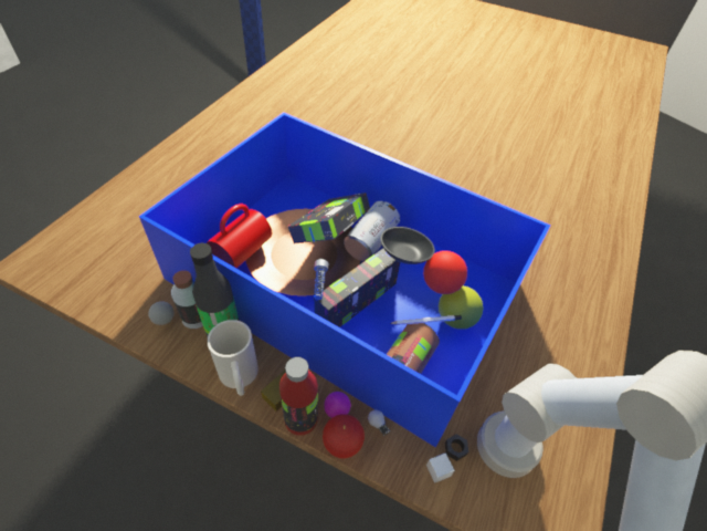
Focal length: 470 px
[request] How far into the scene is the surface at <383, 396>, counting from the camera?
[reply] Roughly 29.0 inches
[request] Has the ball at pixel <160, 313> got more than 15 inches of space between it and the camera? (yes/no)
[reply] Yes
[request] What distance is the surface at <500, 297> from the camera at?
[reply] Roughly 37.4 inches
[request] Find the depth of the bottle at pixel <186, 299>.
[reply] Roughly 31.7 inches
